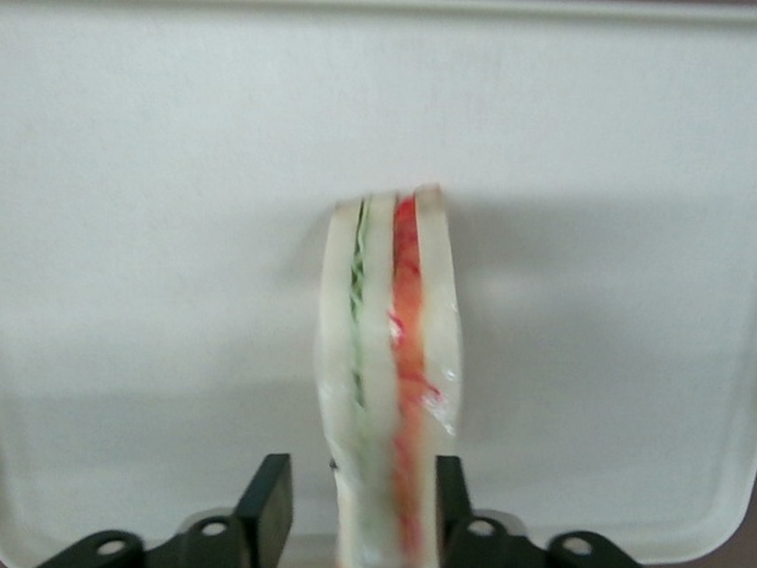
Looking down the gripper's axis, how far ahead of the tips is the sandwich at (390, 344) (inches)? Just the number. 0.7
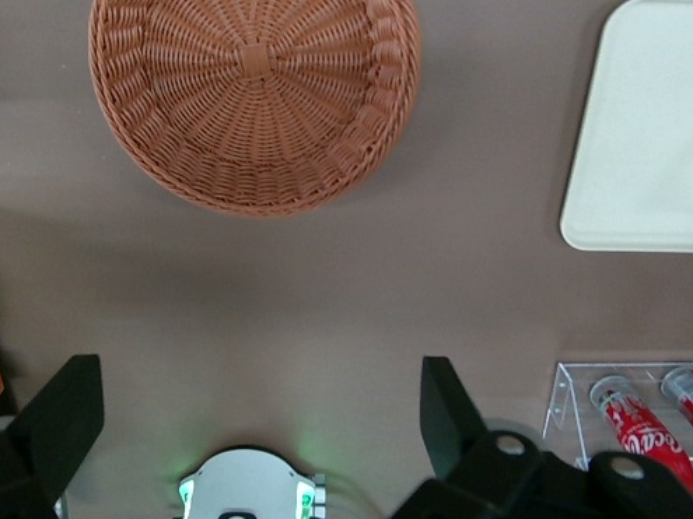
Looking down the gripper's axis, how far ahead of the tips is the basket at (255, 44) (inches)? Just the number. 15.0
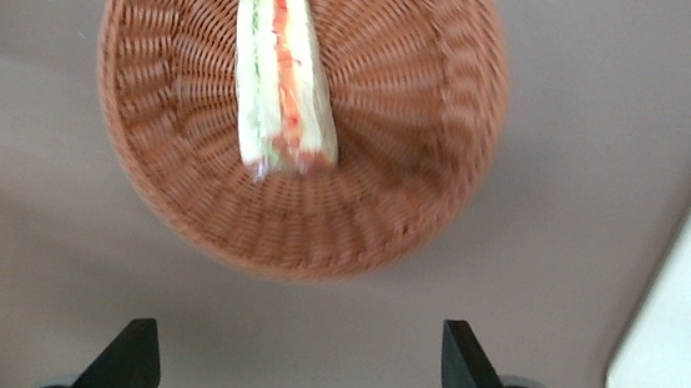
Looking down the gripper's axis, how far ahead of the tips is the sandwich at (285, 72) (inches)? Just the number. 6.0
